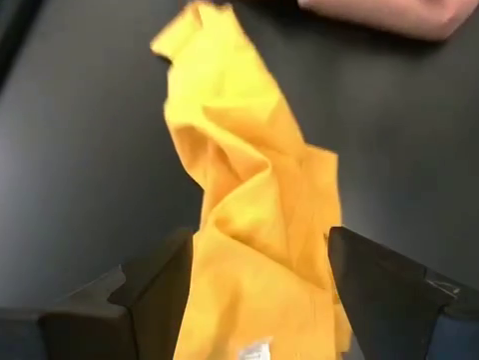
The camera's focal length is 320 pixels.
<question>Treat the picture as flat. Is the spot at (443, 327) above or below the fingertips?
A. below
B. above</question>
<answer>A. below</answer>
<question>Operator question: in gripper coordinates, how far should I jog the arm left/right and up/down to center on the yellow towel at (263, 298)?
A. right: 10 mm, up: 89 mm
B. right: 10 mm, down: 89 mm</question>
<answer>B. right: 10 mm, down: 89 mm</answer>
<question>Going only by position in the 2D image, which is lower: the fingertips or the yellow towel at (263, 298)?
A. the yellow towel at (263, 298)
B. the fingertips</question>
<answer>A. the yellow towel at (263, 298)</answer>
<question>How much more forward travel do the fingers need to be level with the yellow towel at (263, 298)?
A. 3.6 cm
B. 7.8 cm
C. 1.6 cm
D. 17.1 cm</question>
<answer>B. 7.8 cm</answer>
